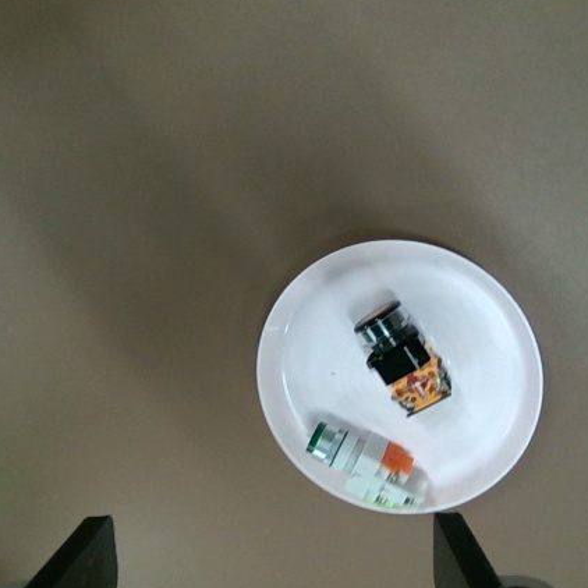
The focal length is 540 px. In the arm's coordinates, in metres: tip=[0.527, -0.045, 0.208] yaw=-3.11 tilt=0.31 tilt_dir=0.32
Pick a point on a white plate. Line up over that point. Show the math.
White plate: pixel (468, 439)
Spot straight below the gripper: (375, 364)
Offset right in the picture ≈ 0.058 m
Offset up in the picture ≈ -0.054 m
Picture right, in the arm's axes = (cos(yaw), sin(yaw)) = (cos(-3.11), sin(-3.11)) = (-1.000, -0.032)
Picture up, in the arm's axes = (-sin(yaw), cos(yaw)) = (0.032, -1.000)
Move = offset right × picture right + offset up × picture up = 0.058 × (-1.000, -0.032) + (-0.054) × (0.032, -1.000) = (-0.060, 0.052) m
Goal = tip + move = (0.527, -0.045) + (-0.060, 0.052) = (0.467, 0.007) m
Distance to move = √((-0.060)² + 0.052²) = 0.079 m
Already lined up (within 0.02 m)? 0.079 ≥ 0.02, so no
